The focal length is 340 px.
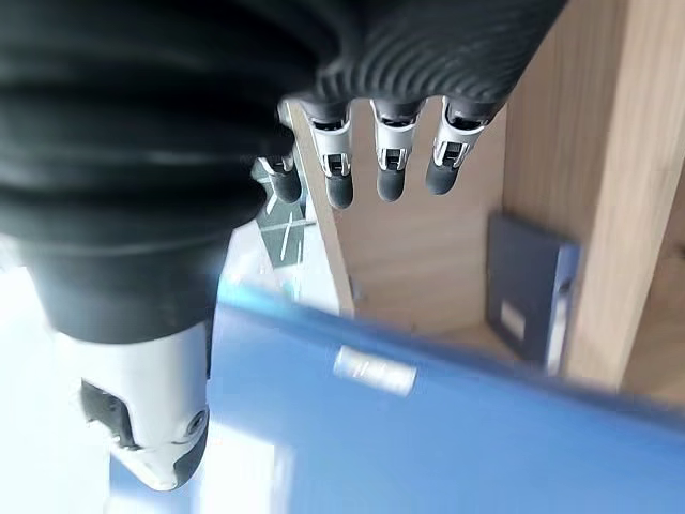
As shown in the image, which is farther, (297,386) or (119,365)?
(297,386)

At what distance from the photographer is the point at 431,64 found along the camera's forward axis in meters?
0.074

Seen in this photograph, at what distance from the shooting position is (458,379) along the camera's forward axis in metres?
0.164

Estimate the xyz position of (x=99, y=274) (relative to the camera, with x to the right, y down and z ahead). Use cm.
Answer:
(-3.5, 0.0, 5.3)

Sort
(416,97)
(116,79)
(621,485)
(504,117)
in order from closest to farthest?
(116,79) → (416,97) → (621,485) → (504,117)

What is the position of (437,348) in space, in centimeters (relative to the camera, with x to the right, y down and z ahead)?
(5.8, 3.9, 17.4)

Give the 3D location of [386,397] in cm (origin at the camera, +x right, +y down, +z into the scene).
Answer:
(3.1, 6.2, 16.8)

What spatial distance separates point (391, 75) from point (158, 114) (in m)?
0.053

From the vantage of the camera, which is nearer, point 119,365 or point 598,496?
point 119,365

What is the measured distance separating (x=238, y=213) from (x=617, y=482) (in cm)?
19.3

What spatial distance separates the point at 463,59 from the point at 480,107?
4.2cm

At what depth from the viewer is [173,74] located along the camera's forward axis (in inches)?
1.72

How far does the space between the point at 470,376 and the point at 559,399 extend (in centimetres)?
3.9

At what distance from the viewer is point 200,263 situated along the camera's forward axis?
0.201 feet

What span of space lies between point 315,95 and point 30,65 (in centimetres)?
4.9

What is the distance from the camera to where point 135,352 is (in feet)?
0.203

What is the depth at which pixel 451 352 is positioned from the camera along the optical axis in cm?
17.2

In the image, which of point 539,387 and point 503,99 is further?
point 539,387

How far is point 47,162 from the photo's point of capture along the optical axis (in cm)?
4.3

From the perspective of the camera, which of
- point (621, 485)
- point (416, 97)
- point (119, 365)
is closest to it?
point (119, 365)

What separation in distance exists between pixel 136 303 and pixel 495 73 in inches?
3.71

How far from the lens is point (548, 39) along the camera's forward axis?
0.513 m

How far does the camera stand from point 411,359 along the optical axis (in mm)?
170
